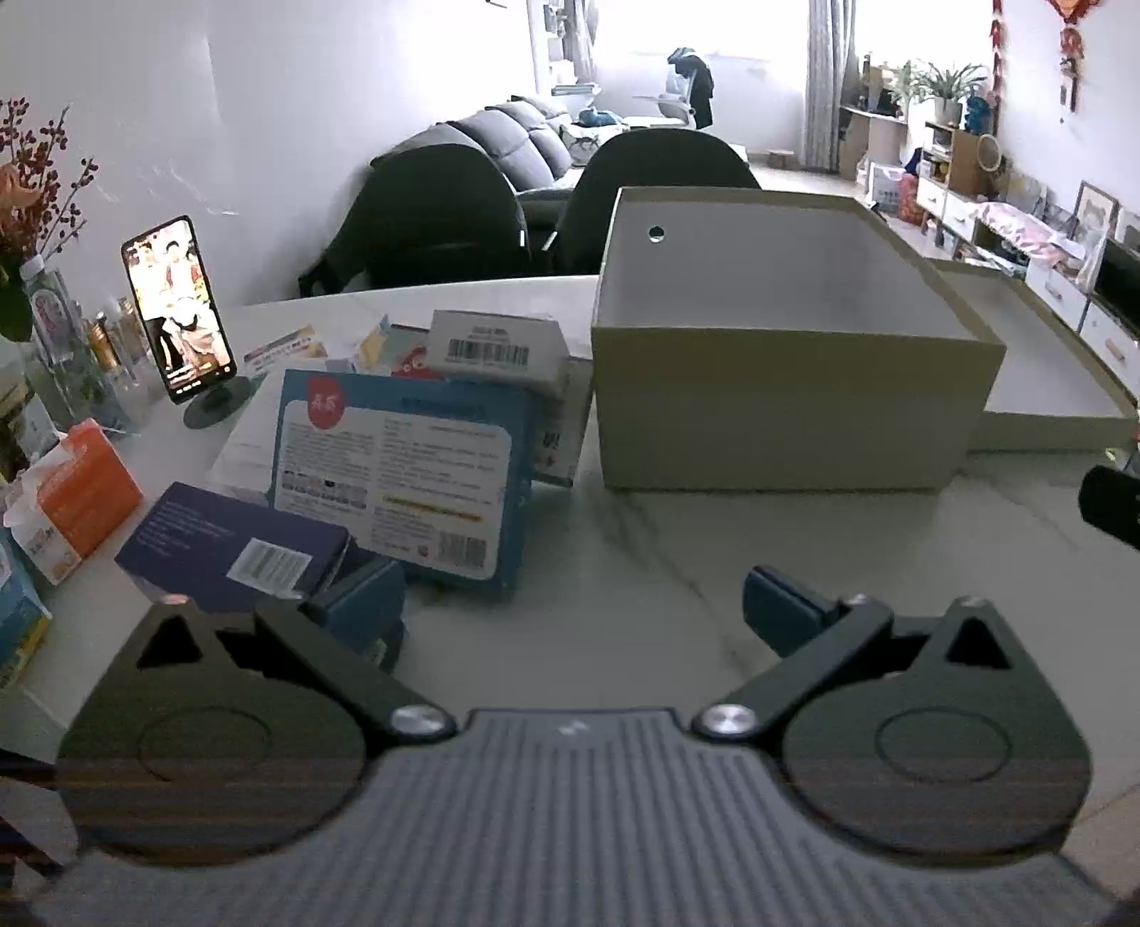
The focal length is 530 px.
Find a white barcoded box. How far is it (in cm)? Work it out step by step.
Pixel: (492, 343)
Edge pixels: (492, 378), (507, 315)
Size in pixels = sqrt((507 - 492)^2 + (378 - 315)^2) = 65 px
Physical size ≈ 2.9 cm
Distance = focal length * physical size / size in pixels = 530 * 2.9 / 65 = 23.6 cm
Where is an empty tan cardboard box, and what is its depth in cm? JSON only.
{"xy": [777, 421], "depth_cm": 28.0}
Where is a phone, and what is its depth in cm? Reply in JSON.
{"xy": [179, 307], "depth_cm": 36.9}
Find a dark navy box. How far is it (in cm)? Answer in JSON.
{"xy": [229, 546], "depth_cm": 20.8}
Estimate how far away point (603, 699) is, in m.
0.226
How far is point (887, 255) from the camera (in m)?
0.381
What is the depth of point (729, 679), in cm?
22.7
